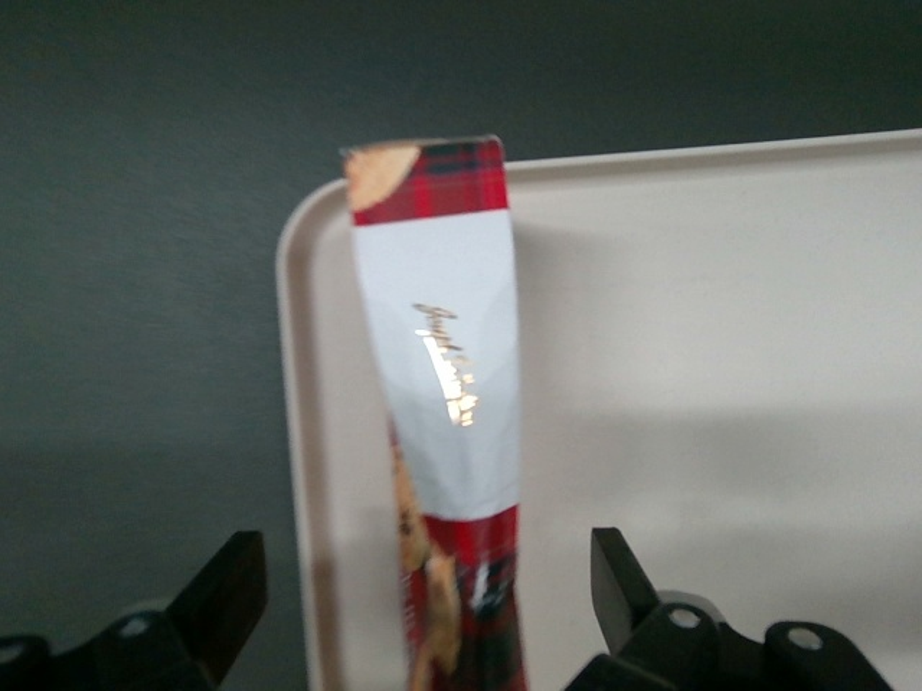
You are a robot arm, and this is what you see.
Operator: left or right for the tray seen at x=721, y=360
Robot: right
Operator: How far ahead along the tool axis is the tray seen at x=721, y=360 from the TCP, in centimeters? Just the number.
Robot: 6.1
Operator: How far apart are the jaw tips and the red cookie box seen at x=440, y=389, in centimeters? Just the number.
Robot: 5.4
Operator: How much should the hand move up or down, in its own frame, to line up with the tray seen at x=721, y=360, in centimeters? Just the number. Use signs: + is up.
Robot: 4.0
